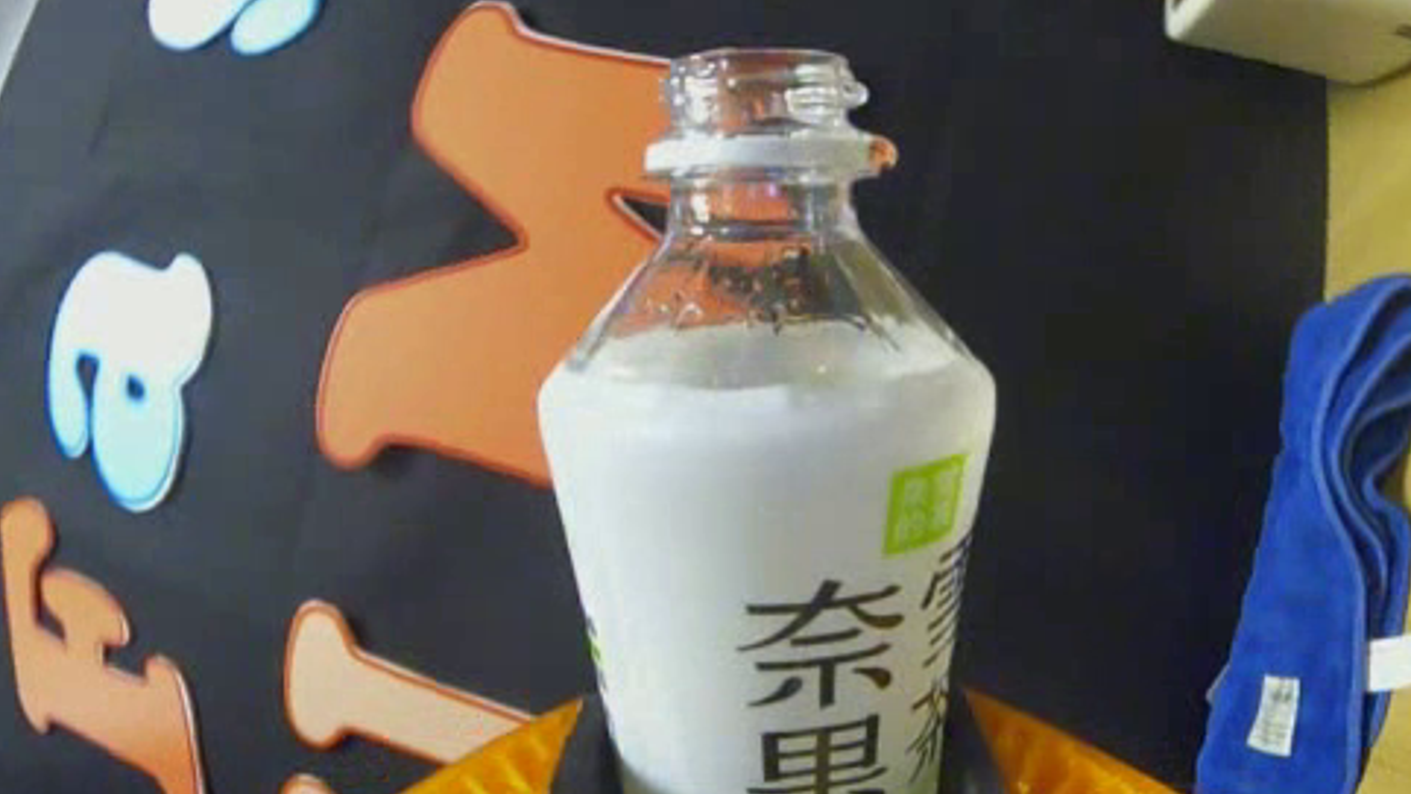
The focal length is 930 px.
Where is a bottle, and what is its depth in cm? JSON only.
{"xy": [771, 402], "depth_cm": 9.5}
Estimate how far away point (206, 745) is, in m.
0.570
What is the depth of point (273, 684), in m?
0.569
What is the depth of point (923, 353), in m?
0.103
